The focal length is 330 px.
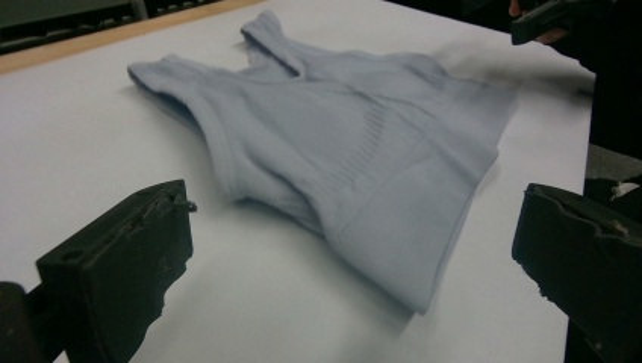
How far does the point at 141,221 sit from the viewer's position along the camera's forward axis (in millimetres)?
70

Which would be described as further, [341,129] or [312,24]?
[312,24]

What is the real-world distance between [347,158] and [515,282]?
5.12 inches

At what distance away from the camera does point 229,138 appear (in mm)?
216

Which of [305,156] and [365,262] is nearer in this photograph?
[365,262]

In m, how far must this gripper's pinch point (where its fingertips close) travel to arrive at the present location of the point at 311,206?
0.088

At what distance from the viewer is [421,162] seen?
242 millimetres

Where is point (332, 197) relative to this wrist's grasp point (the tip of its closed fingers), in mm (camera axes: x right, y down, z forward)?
(-3, 2, 84)

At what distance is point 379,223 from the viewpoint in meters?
0.197

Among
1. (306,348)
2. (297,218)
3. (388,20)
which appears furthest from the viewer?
(388,20)

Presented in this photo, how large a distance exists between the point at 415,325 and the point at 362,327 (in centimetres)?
2.9

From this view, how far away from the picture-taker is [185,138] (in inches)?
10.84

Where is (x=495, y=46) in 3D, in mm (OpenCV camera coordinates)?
(261, -203, 487)

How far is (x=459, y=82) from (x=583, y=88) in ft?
0.549

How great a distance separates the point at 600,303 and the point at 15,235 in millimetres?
274

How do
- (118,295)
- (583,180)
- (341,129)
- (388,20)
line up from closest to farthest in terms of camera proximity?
1. (118,295)
2. (341,129)
3. (583,180)
4. (388,20)

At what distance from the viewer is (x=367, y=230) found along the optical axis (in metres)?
0.189

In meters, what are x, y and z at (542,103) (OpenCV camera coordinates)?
(0.250, -0.088, 0.368)

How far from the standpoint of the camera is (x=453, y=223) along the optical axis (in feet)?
0.751

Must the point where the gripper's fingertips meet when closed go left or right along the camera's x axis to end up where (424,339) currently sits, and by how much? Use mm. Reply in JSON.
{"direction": "right", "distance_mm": 45}

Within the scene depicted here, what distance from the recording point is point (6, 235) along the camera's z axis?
0.197 m

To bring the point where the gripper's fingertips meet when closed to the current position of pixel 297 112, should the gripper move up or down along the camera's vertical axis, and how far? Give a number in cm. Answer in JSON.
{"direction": "up", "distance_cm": 5.9}

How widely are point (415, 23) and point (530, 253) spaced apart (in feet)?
1.783

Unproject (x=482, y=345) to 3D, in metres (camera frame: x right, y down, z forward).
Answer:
(0.084, 0.086, 0.171)

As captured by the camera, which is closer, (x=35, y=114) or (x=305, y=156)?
(x=305, y=156)

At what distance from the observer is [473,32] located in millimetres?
525

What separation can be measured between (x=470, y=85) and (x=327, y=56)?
0.168 metres
